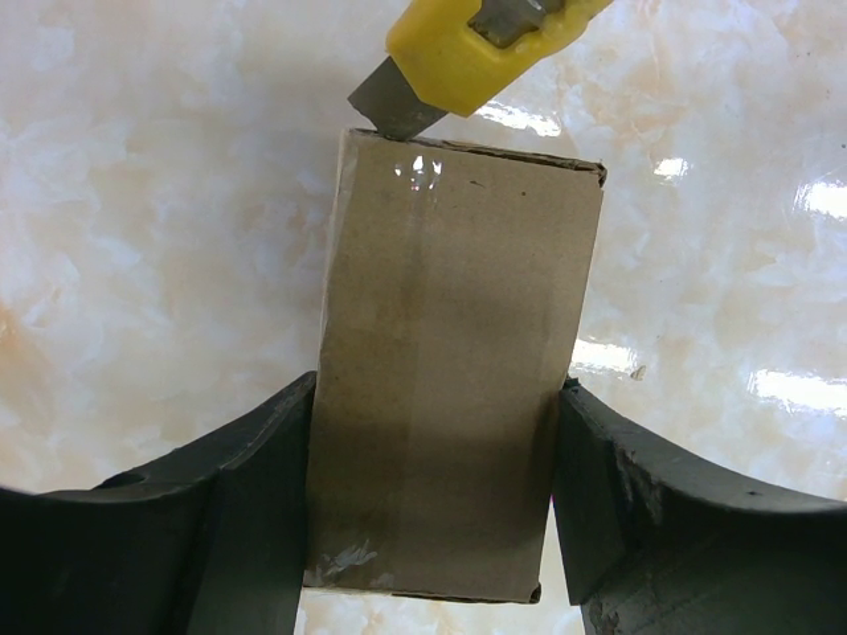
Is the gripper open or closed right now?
It is closed around the brown cardboard box, with a finger on each side.

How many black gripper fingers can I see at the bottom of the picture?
Two fingers

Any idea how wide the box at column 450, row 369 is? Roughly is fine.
Around 6cm across.

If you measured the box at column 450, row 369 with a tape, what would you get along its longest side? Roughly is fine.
Around 11cm long.

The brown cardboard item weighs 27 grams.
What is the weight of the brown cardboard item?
27 grams

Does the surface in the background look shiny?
Yes, it looks glossy and has bright reflections on it.

